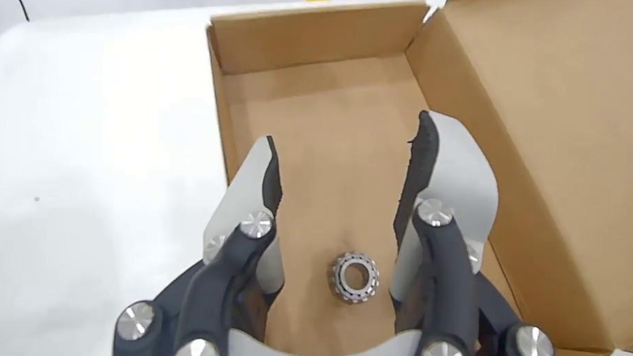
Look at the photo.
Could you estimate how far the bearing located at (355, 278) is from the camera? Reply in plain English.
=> From the lens, the bearing located at (355, 278) is about 25.1 cm away.
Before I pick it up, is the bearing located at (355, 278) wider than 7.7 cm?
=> no
